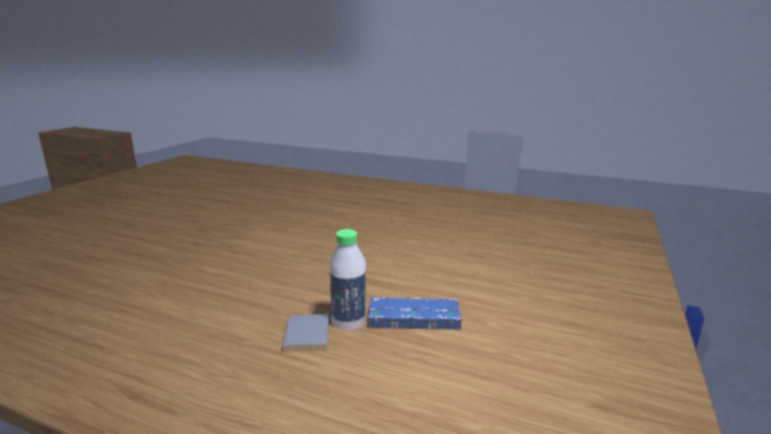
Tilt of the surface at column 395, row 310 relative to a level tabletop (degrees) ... 0
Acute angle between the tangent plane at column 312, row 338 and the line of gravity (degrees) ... 88
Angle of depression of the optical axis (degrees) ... 20
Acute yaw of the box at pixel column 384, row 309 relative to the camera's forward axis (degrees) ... 89
